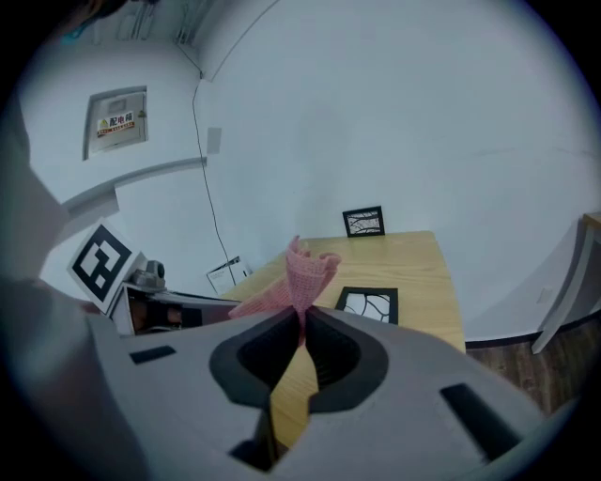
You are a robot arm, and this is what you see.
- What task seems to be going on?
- The gripper seems to be picking up or moving a pink cloth above a table.
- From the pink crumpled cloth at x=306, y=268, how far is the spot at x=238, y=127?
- 98.8 cm
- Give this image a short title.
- Gripper Holding a Pink Cloth
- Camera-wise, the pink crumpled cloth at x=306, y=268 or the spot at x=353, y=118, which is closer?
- the pink crumpled cloth at x=306, y=268
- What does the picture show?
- A fisheye view shows a gripper holding a pink cloth over a light wooden table, with black-framed patterned pictures on the table and a plain white wall behind.
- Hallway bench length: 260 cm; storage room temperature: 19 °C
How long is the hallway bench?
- The hallway bench is 260 cm long.
